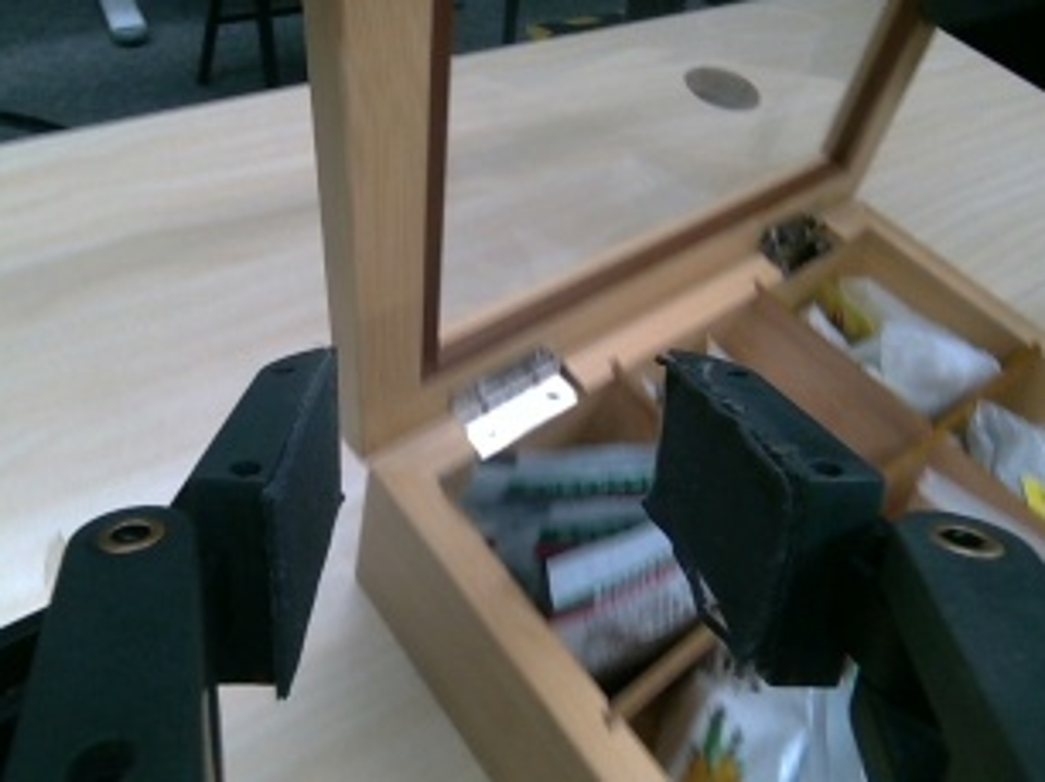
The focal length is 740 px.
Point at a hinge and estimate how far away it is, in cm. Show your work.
Position in the image: (513, 401)
Edges: (499, 374), (533, 430)
Apparent span = √((533 - 499)² + (430 - 374)²) = 66 px
Physical span ≈ 1.8 cm
Depth = focal length · physical span / apparent span = 740 · 1.8 / 66 = 20.2 cm
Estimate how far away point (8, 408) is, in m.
0.27
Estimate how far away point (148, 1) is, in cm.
162.5
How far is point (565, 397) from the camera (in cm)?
21.1
